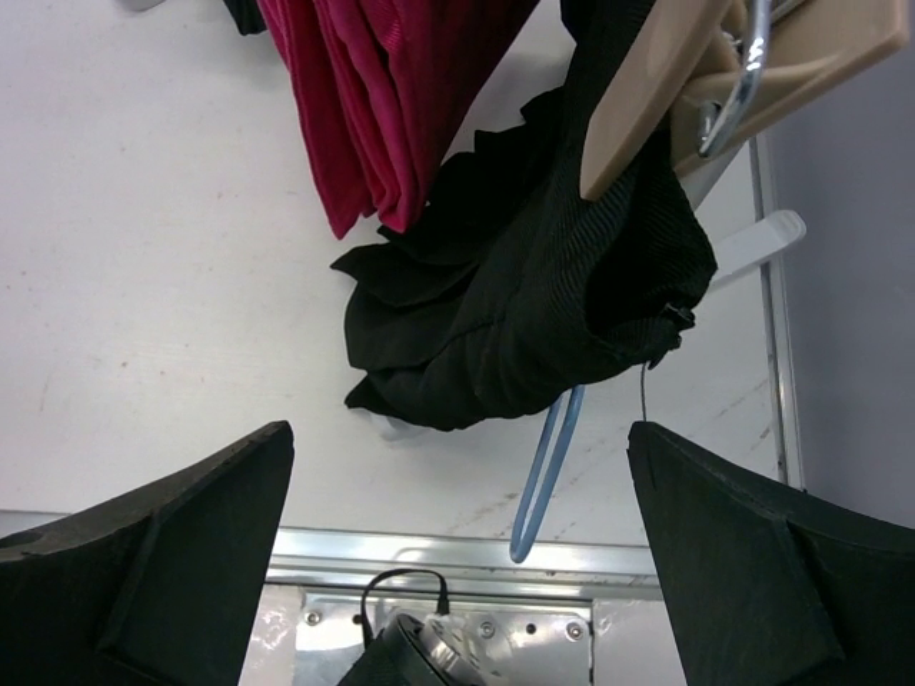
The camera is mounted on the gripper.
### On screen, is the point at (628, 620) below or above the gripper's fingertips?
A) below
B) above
A)

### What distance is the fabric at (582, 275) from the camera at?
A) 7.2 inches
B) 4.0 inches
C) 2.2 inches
B)

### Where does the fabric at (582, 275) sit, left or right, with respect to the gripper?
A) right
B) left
A)

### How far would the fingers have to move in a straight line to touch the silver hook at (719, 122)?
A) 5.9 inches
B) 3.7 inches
B)

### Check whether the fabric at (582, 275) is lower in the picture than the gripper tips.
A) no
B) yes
A)

